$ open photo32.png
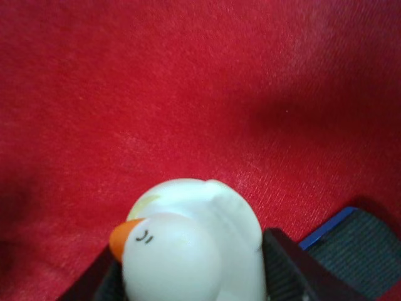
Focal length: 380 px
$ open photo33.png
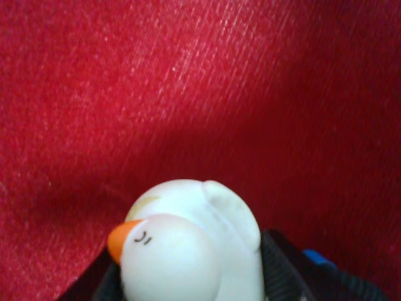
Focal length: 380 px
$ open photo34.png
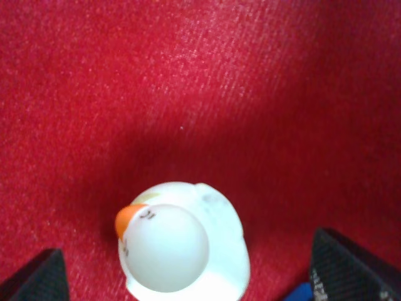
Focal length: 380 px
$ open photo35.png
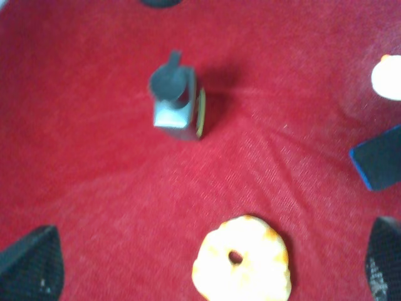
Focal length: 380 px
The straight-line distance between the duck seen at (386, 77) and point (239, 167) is 0.188 m.
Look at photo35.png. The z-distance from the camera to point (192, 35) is 0.456 m.
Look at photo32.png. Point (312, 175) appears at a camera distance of 0.259 m.
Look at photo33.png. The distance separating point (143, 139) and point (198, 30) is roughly 0.039 m.
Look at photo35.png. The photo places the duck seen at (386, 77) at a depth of 0.416 m.
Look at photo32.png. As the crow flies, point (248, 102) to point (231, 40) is 0.042 m.
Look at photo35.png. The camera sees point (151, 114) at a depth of 0.463 m.
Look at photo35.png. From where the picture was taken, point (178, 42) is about 0.457 m away.
